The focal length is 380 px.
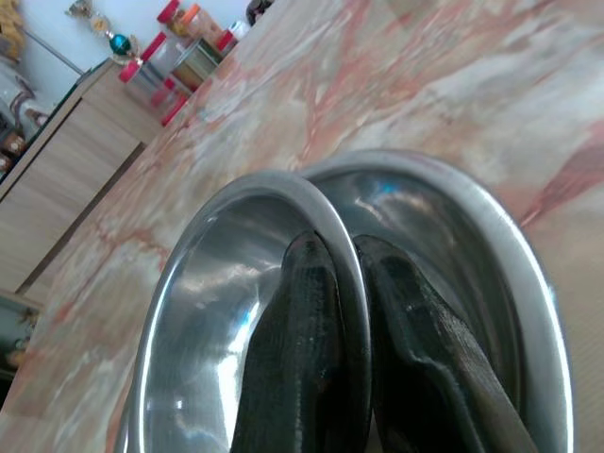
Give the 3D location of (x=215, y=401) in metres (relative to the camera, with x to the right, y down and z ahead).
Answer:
(-0.034, 0.073, 0.153)

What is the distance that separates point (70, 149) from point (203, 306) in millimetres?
874

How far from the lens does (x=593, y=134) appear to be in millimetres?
142

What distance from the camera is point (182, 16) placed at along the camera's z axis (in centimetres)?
123.0

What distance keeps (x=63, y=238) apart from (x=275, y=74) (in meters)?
0.787

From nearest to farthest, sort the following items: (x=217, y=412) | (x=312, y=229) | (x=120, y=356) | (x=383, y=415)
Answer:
(x=383, y=415)
(x=312, y=229)
(x=217, y=412)
(x=120, y=356)

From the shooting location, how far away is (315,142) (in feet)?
0.945

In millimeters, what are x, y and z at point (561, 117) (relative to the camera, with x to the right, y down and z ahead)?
(108, -43, 156)

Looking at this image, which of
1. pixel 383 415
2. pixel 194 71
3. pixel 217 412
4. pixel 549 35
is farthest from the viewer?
pixel 194 71

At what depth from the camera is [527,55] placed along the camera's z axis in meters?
0.190

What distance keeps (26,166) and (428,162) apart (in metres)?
0.985

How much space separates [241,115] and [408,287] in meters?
0.424

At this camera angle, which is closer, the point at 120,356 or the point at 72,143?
the point at 120,356

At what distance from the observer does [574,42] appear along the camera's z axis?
17.4cm

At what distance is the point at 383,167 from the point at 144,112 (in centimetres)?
107.9

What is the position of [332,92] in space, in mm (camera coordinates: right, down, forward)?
(28, -109, 319)

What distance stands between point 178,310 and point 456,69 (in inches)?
7.94

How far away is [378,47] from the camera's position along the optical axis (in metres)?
0.308

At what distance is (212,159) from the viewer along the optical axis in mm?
439

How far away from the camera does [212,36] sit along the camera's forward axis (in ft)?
3.928

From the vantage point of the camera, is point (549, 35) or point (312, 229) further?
point (549, 35)

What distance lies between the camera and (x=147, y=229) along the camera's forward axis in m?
0.456
